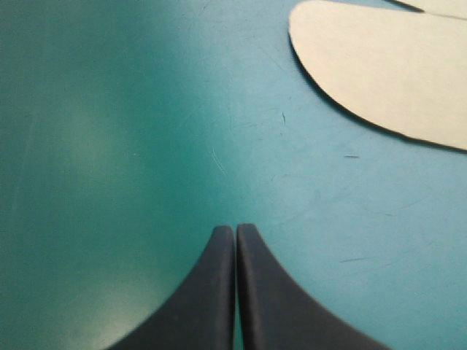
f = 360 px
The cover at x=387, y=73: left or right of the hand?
right

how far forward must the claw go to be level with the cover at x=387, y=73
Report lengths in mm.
156 millimetres

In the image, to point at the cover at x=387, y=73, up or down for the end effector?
up

